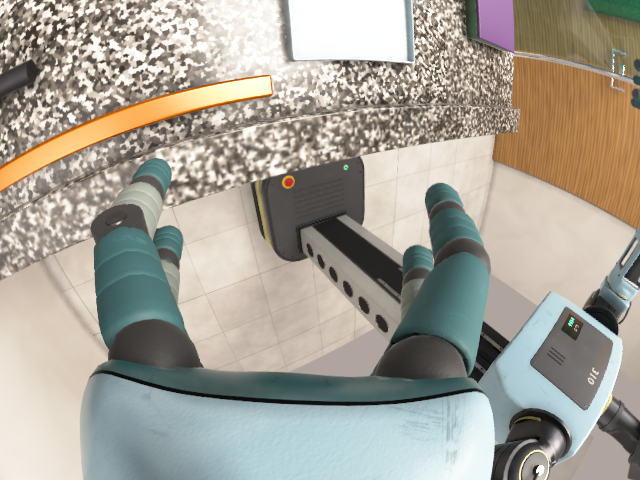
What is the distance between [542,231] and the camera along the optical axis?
183.4 cm

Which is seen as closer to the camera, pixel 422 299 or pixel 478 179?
pixel 422 299

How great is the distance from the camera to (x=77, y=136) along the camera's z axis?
0.140 meters

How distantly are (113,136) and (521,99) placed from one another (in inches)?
96.86

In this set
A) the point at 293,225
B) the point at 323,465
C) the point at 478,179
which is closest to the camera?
the point at 323,465

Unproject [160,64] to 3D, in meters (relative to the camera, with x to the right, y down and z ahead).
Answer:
(-0.124, -0.137, 0.159)

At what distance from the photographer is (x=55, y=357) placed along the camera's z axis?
2.081 ft

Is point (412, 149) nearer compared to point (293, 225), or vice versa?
point (293, 225)

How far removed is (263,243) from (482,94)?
1.124 metres

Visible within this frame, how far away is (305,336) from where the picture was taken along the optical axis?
1810mm

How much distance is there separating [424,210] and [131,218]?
1944 mm

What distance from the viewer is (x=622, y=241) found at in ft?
3.774

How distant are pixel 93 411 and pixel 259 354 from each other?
6.011 ft

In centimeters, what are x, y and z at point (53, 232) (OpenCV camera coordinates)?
(-21.7, -0.6, 15.0)

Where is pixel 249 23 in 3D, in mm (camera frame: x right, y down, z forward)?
(-59, -181, 175)

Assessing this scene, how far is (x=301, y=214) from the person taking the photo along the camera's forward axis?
1042 mm

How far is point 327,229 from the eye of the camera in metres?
1.038

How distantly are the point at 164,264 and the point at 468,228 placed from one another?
119 millimetres

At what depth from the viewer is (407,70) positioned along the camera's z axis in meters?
0.270

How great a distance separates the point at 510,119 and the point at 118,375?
1.914ft

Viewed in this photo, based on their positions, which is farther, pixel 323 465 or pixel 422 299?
pixel 422 299

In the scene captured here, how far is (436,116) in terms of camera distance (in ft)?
0.980

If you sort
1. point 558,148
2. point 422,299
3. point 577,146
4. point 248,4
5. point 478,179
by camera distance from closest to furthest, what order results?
point 422,299, point 248,4, point 577,146, point 558,148, point 478,179
